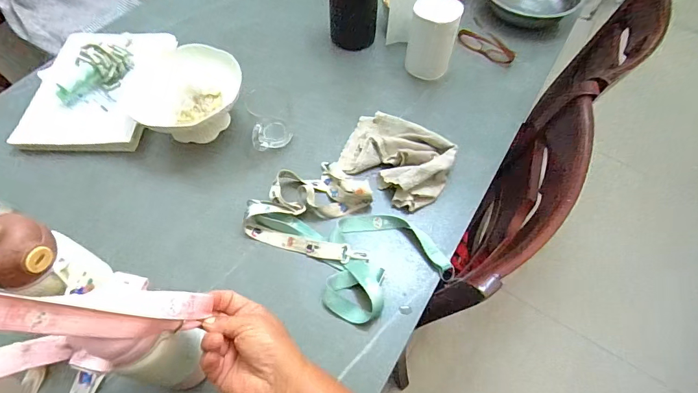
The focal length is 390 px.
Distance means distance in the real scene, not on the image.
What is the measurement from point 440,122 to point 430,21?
176 millimetres

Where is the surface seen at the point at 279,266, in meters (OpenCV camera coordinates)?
(-0.102, 0.104, 0.580)

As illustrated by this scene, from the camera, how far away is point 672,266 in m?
1.243

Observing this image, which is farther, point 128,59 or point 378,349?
point 128,59

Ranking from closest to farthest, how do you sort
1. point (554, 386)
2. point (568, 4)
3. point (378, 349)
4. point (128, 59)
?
point (378, 349), point (128, 59), point (568, 4), point (554, 386)

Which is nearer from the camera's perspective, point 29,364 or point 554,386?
point 29,364

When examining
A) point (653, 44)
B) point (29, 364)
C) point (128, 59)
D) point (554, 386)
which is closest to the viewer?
point (29, 364)

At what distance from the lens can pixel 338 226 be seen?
599mm

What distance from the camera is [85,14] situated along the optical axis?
111.8 cm

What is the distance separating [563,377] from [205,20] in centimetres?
144.5

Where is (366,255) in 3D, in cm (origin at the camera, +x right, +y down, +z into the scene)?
(2.6, 8.8, 58.7)

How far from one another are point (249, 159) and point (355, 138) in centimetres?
18.9

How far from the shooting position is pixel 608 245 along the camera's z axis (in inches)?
55.29

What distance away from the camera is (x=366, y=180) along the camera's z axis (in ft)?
2.083

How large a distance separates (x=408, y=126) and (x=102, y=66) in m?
0.566

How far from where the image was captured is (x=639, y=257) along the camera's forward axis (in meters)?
1.319

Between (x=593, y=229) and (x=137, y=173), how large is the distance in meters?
1.489

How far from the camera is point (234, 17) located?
89.0cm

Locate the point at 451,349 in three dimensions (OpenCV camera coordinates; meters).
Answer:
(0.322, 0.481, 1.233)

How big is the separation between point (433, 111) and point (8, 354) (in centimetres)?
67.7

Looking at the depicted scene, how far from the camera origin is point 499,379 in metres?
1.218

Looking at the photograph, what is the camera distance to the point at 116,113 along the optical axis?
0.711m
